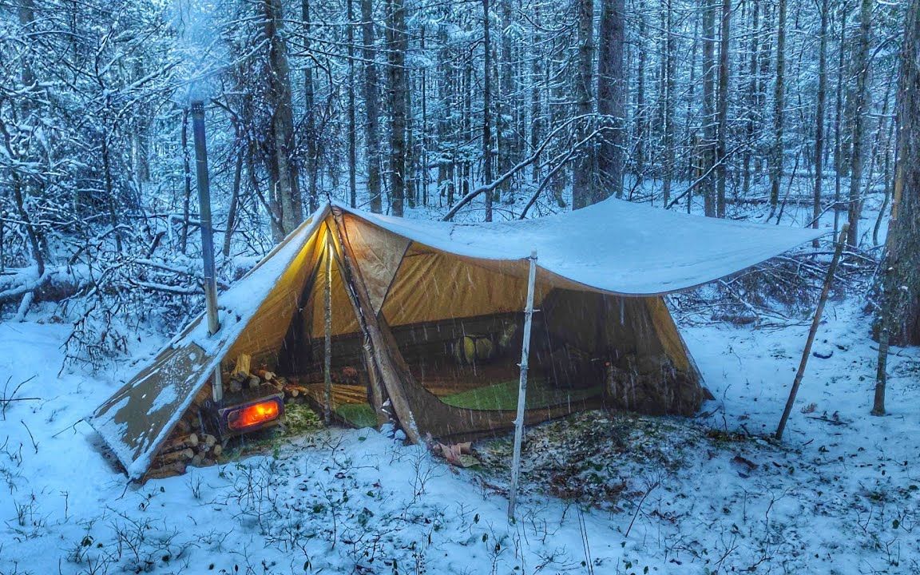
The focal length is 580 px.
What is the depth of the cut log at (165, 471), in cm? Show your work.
Opposite edges: (145, 475), (186, 468)
Physical span ≈ 31.6 cm
Span in the image = √((186 - 145)² + (475 - 468)²) = 42 px
Depth = focal length × physical span / span in the image = 580 × 31.6 / 42 = 436.4 cm
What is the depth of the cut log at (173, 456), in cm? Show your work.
Opposite edges: (158, 460), (194, 452)
Physical span ≈ 28.1 cm
Span in the image = √((194 - 158)² + (460 - 452)²) = 37 px
Depth = focal length × physical span / span in the image = 580 × 28.1 / 37 = 440.5 cm
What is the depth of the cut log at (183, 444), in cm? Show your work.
Opposite edges: (162, 449), (199, 441)
Physical span ≈ 30.4 cm
Span in the image = √((199 - 162)² + (449 - 441)²) = 38 px
Depth = focal length × physical span / span in the image = 580 × 30.4 / 38 = 464.0 cm
